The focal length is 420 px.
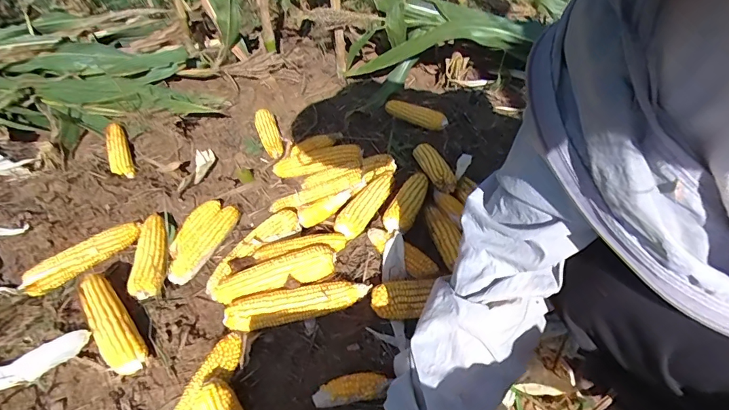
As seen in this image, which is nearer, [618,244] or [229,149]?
[618,244]

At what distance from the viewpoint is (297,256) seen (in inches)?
26.37

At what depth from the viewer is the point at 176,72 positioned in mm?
1287

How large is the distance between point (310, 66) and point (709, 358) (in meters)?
1.32

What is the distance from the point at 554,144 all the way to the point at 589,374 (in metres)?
0.40

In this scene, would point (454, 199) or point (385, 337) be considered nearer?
point (385, 337)

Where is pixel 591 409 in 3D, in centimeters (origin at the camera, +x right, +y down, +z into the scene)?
(27.4, 24.7, 50.9)

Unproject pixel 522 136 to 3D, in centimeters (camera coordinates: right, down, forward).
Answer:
(12.7, -5.5, 34.0)

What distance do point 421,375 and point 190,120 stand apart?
95.7 centimetres

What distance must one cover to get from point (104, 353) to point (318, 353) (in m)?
0.30

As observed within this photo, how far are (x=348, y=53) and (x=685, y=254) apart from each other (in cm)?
123.2

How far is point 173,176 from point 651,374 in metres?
0.97

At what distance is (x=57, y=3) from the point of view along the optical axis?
1744 mm

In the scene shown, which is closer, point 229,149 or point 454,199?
point 454,199

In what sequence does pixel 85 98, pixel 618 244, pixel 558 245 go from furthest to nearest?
pixel 85 98 > pixel 558 245 > pixel 618 244

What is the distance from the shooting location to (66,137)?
3.546 feet

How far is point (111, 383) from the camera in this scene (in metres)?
0.63

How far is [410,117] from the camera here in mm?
1050

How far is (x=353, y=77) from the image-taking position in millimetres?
1330

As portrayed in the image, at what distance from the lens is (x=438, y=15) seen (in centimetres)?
117.9

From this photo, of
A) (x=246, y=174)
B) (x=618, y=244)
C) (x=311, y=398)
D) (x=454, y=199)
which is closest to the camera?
(x=618, y=244)

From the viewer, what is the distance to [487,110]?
1103 mm

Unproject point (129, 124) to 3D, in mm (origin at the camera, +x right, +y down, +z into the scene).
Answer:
(-622, -213, 1116)
